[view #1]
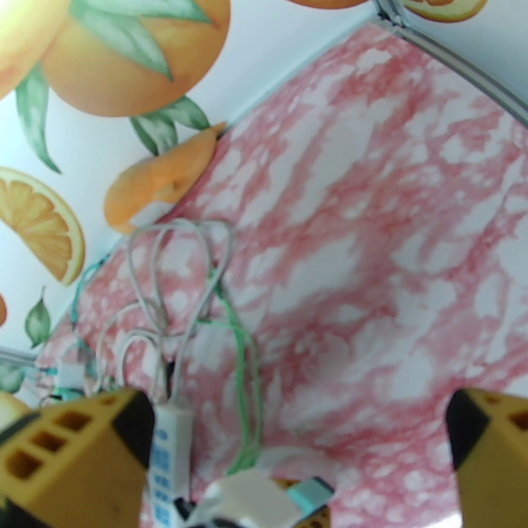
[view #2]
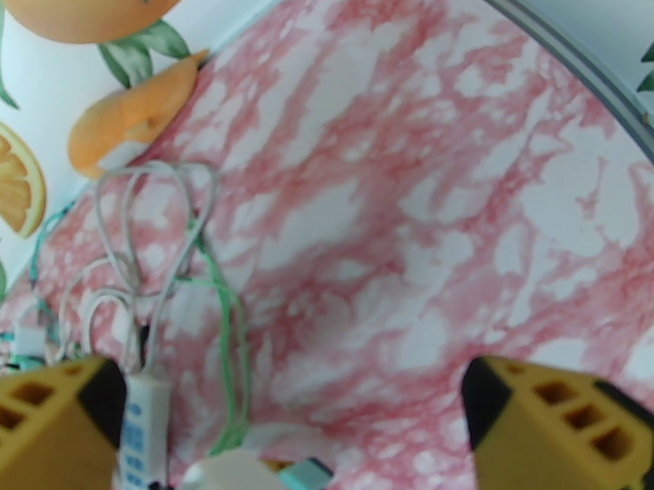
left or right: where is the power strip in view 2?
Left.
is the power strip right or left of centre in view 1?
Left.
